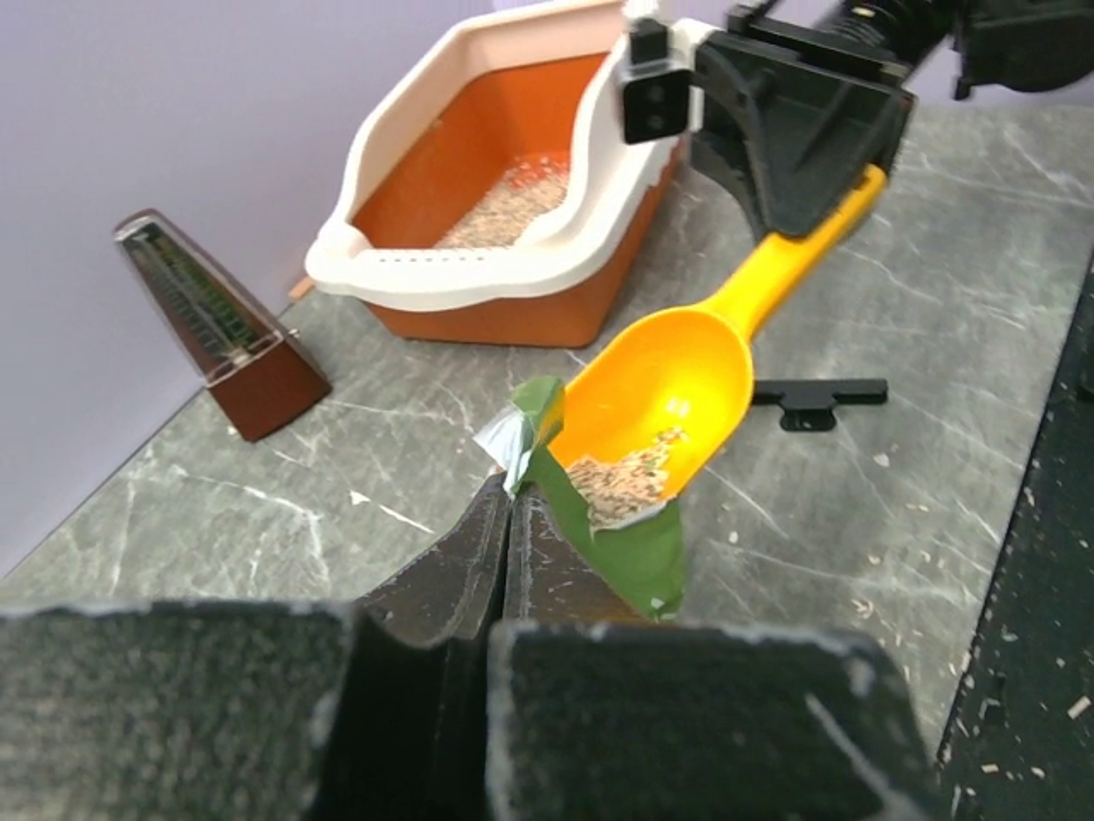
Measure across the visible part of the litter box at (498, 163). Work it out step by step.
Actual size ~ 27.3 cm
Endpoints: (377, 109), (645, 229)
Apparent size = sqrt((645 - 377)**2 + (229 - 109)**2) = 294 px
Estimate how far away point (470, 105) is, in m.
0.750
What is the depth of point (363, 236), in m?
0.574
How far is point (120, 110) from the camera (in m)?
0.608
